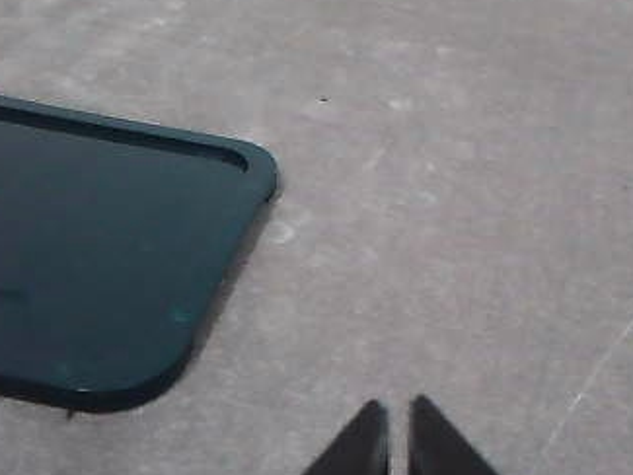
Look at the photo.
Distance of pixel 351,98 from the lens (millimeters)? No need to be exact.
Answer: Roughly 465 mm.
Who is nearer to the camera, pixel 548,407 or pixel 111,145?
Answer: Pixel 548,407 is closer to the camera.
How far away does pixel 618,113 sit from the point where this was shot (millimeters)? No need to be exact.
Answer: About 482 mm from the camera.
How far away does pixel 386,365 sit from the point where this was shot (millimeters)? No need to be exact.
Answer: Maybe 301 mm.
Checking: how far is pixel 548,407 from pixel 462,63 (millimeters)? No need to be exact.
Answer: About 280 mm.
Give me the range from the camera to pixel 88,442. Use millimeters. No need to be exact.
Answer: Depth: 264 mm.
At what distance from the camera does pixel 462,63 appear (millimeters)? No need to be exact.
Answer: Around 519 mm.
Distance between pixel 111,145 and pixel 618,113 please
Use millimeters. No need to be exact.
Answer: 275 mm
